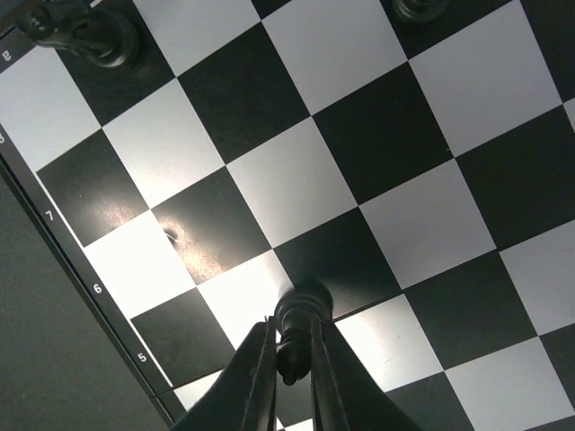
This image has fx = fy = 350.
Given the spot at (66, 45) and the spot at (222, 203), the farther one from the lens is the spot at (222, 203).
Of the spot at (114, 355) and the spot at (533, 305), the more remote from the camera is the spot at (114, 355).
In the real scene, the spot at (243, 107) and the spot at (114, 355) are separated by 122 millimetres, point to point.
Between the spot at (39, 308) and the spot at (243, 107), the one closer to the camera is the spot at (243, 107).
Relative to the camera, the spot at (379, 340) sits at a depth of 120 millimetres.
